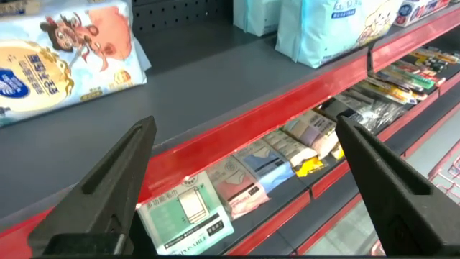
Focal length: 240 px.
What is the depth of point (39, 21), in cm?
23.5
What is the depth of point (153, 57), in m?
0.400
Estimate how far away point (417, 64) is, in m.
1.177
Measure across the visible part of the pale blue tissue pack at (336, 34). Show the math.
Physical size ≈ 18.5 cm
Edge pixels: (277, 34), (384, 34)
Size in pixels = 384 − 277 = 107 px
